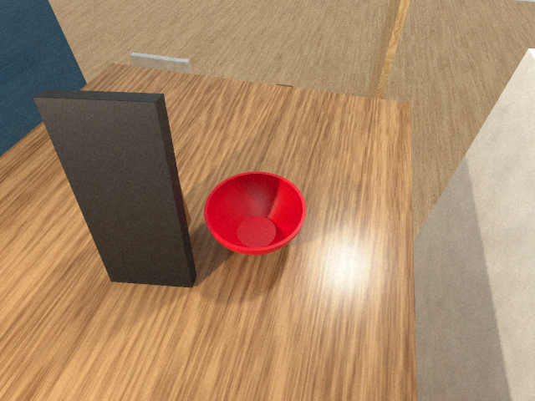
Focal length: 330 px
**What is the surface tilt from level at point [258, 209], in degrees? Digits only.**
45

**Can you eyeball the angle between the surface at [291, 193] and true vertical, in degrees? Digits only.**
18

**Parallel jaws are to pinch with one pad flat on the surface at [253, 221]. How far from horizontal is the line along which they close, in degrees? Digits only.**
90

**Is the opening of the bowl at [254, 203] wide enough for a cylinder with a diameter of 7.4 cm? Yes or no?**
Yes

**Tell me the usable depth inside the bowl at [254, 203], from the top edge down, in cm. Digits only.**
5.6

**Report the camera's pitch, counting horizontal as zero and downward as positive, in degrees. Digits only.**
49

